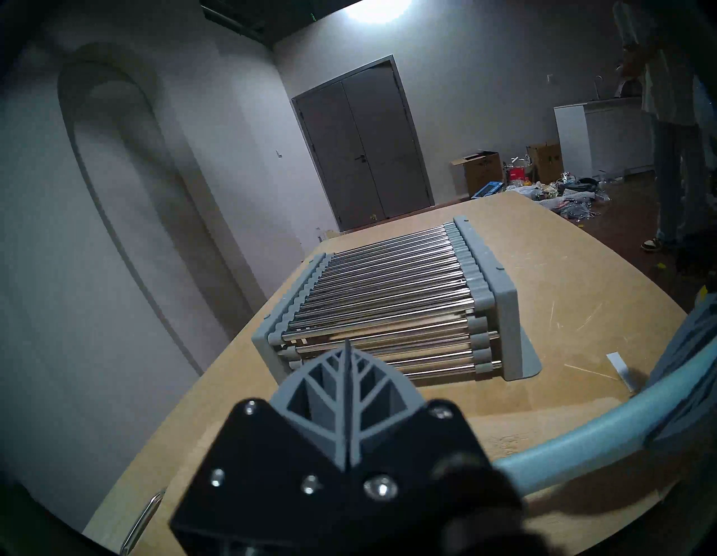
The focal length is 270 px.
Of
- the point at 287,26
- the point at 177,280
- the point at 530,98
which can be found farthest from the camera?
the point at 287,26

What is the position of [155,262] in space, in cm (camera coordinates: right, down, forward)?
(-114.2, -7.7, 148.5)

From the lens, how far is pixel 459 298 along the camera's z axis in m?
0.213

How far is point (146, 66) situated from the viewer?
137.2 cm

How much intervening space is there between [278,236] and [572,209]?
259.8 cm

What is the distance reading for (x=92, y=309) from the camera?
3.098ft

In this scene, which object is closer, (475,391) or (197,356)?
(475,391)

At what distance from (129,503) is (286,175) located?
3479 mm

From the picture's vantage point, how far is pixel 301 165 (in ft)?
12.405

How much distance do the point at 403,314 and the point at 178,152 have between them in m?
2.082

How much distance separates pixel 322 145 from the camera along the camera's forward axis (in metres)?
4.042

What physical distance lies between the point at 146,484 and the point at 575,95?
194.06 inches

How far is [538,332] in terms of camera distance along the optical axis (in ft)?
0.820

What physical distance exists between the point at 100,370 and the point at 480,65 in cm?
466.1

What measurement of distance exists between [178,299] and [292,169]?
97.94 inches

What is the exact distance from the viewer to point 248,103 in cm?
286.3

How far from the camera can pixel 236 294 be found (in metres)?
2.050

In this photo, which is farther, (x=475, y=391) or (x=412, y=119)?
(x=412, y=119)

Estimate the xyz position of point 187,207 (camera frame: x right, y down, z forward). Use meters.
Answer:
(-1.133, -0.473, 1.786)

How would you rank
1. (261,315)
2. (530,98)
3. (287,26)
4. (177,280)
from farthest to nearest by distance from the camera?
(287,26), (530,98), (177,280), (261,315)

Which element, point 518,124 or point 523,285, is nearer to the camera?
point 523,285

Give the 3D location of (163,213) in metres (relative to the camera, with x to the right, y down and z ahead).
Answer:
(-1.178, -0.393, 1.596)

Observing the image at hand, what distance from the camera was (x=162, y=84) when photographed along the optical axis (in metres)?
1.484
